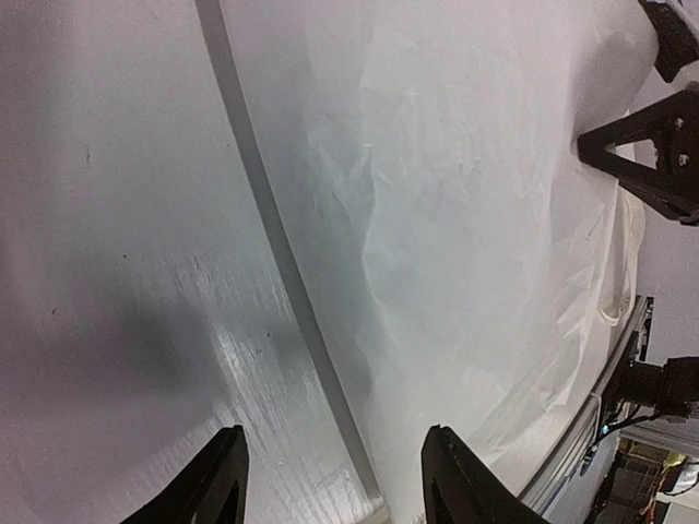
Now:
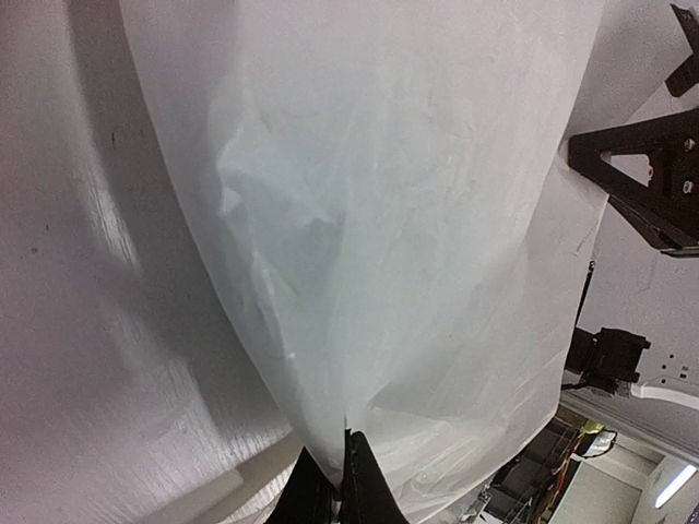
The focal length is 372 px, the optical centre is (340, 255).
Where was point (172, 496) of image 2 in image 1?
out of view
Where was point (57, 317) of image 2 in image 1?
[267, 402]
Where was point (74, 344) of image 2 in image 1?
[277, 421]
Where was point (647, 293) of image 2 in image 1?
out of view
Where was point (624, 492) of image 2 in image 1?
out of view
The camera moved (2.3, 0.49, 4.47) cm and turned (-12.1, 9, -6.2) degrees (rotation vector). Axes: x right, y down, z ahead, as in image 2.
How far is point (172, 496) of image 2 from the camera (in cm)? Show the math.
Same point in image 1: out of view, so can't triangulate
Depth by eye ≈ 11.2 cm
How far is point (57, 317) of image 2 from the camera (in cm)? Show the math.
Same point in image 1: (267, 402)
Lens distortion: too large to triangulate
Depth by eye ≈ 7.2 cm
